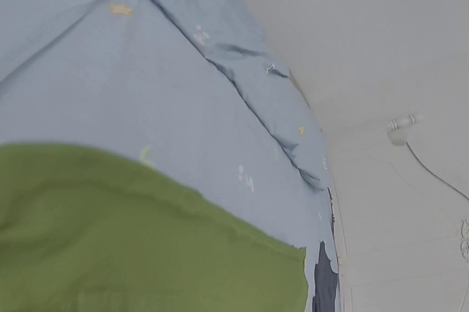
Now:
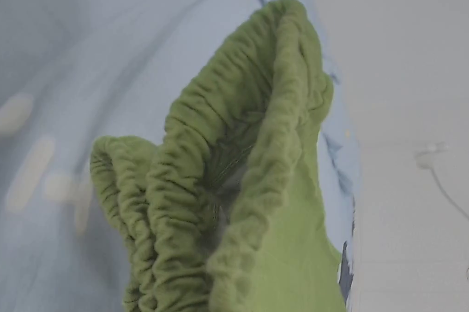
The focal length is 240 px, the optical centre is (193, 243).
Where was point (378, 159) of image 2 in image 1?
[349, 144]
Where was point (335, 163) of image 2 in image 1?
[295, 162]
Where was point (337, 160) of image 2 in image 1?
[296, 159]
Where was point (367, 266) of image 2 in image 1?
[354, 259]
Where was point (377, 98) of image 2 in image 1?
[339, 81]
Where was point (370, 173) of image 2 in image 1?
[344, 161]
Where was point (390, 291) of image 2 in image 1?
[382, 282]
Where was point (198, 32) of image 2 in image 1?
[17, 105]
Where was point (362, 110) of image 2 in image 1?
[327, 96]
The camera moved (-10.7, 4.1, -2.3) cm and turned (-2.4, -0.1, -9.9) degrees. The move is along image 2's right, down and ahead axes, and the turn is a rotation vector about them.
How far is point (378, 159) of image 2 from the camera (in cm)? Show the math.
Same point in image 1: (349, 144)
Lens distortion: too large to triangulate
Estimated depth ≈ 105.2 cm
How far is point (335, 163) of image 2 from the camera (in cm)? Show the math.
Same point in image 1: (295, 162)
Lens distortion: too large to triangulate
Estimated depth ≈ 64.9 cm
